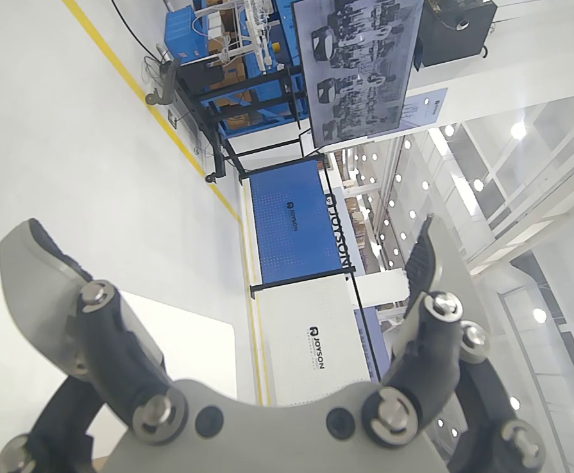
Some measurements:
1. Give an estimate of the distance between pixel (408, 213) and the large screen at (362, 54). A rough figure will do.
4.3 meters
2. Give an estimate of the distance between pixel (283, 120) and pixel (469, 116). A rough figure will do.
2.1 meters
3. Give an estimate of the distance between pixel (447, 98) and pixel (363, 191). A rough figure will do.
2.7 meters
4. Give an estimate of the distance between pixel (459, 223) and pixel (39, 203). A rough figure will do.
5.6 meters
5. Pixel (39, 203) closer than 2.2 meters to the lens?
Yes
